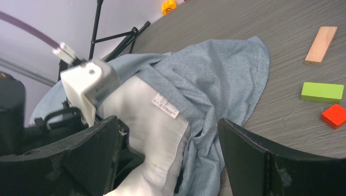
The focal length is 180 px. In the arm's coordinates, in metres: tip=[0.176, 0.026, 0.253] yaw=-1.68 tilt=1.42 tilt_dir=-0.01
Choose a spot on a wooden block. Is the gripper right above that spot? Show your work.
Wooden block: pixel (321, 45)
Spot straight below the gripper: (243, 162)
Error right in the image ≈ 0.180 m
Error up in the image ≈ 0.183 m
Image right, in the arm's axes = (cos(yaw), sin(yaw)) = (cos(-1.68), sin(-1.68)) = (-0.109, -0.994)
Image up, in the arm's axes = (-sin(yaw), cos(yaw)) = (0.994, -0.109)
Move = error right · image right + error up · image up = 0.180 · (-0.109, -0.994) + 0.183 · (0.994, -0.109) = (0.162, -0.199) m
New position = tip + move = (0.176, 0.026) + (0.162, -0.199) = (0.338, -0.173) m
Distance to move = √(0.162² + (-0.199)²) = 0.257 m
Lined up (within 0.02 m)? 0.257 ≥ 0.02, so no
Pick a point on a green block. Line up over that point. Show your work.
Green block: pixel (322, 92)
Spot straight below the gripper: (243, 162)
Error right in the image ≈ 0.149 m
Error up in the image ≈ 0.090 m
Image right, in the arm's axes = (cos(yaw), sin(yaw)) = (cos(-1.68), sin(-1.68)) = (-0.109, -0.994)
Image up, in the arm's axes = (-sin(yaw), cos(yaw)) = (0.994, -0.109)
Move = error right · image right + error up · image up = 0.149 · (-0.109, -0.994) + 0.090 · (0.994, -0.109) = (0.073, -0.158) m
New position = tip + move = (0.176, 0.026) + (0.073, -0.158) = (0.249, -0.132) m
Distance to move = √(0.073² + (-0.158)²) = 0.174 m
Lined up already (within 0.02 m)? 0.174 ≥ 0.02, so no
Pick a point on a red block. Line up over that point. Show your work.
Red block: pixel (335, 115)
Spot straight below the gripper: (243, 162)
Error right in the image ≈ 0.150 m
Error up in the image ≈ 0.049 m
Image right, in the arm's axes = (cos(yaw), sin(yaw)) = (cos(-1.68), sin(-1.68)) = (-0.109, -0.994)
Image up, in the arm's axes = (-sin(yaw), cos(yaw)) = (0.994, -0.109)
Move = error right · image right + error up · image up = 0.150 · (-0.109, -0.994) + 0.049 · (0.994, -0.109) = (0.032, -0.154) m
New position = tip + move = (0.176, 0.026) + (0.032, -0.154) = (0.208, -0.128) m
Distance to move = √(0.032² + (-0.154)²) = 0.157 m
Lined up already (within 0.02 m)? 0.157 ≥ 0.02, so no
